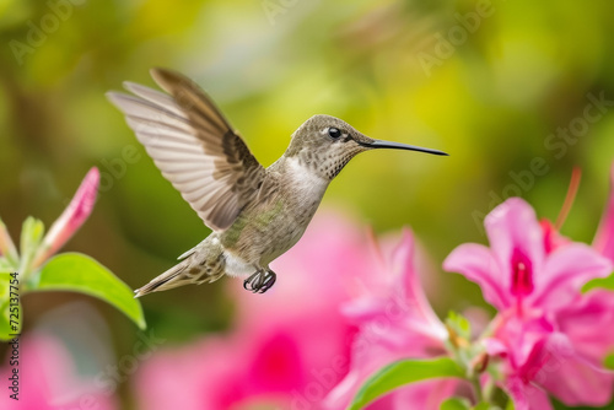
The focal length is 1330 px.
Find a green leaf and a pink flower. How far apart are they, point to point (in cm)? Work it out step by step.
Green leaf: at (89, 282), depth ~ 35.4 cm
Pink flower: at (70, 217), depth ~ 33.3 cm
Gap across the image ~ 1.8 cm
Depth gap = 35.4 - 33.3 = 2.1 cm
Distance = sqrt(gap across the image**2 + depth gap**2) = sqrt(1.8**2 + 2.1**2) = 2.8 cm
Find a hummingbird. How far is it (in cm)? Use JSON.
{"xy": [237, 179], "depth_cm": 33.6}
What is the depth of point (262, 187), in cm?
34.0
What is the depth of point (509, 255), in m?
0.39
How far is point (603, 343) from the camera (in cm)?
40.2
